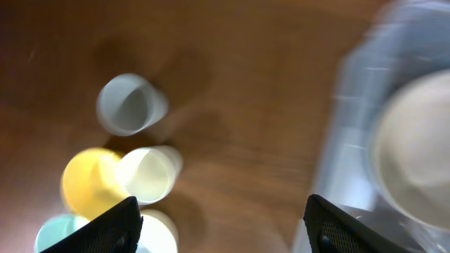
Quick one: lateral offset from the jaws to the yellow bowl at column 93, row 192, in millimeters? Roughly is fine. Return JSON. Positive means right.

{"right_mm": -233}

What advance is still needed to bring the fingertips level with the yellow bowl at column 93, row 192, in millimeters? Roughly is fine. Return JSON.

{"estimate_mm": 237}

